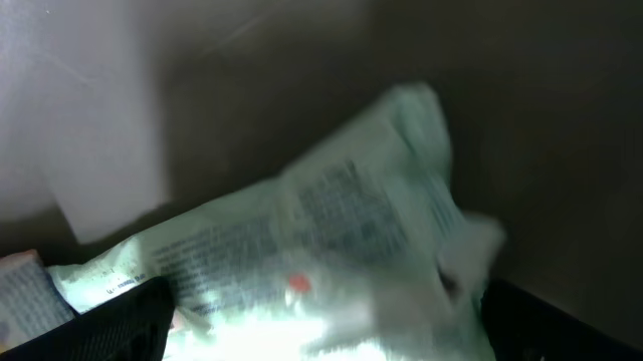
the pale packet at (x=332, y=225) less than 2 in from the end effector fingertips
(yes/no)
Yes.
